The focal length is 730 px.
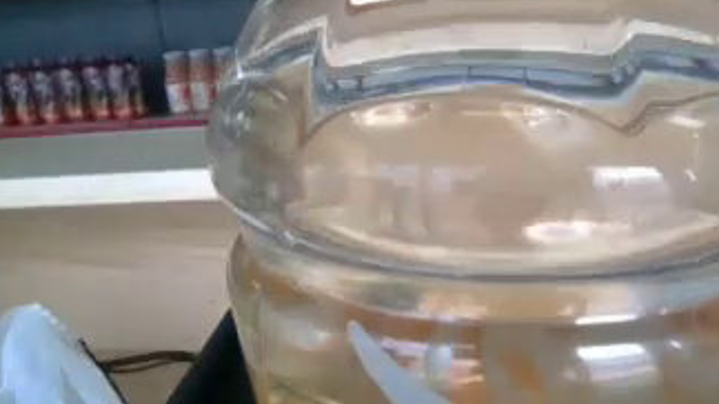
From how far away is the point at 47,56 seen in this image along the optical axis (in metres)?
2.132

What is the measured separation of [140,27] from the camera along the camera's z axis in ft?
6.768

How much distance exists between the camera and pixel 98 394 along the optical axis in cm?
35.5

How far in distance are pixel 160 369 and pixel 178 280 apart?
2.68 inches

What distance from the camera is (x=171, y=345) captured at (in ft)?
1.840

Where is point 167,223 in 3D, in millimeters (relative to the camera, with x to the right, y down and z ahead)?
(-130, 16, 524)

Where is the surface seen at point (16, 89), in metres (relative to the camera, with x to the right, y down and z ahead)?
(-0.849, -0.274, 1.980)

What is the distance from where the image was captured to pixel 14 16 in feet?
6.887

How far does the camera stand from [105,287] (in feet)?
1.834

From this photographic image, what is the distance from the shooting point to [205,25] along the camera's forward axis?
6.863ft

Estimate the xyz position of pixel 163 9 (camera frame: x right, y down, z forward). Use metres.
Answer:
(-0.517, -0.511, 2.103)

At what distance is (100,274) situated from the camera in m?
0.556

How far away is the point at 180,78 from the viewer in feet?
6.384
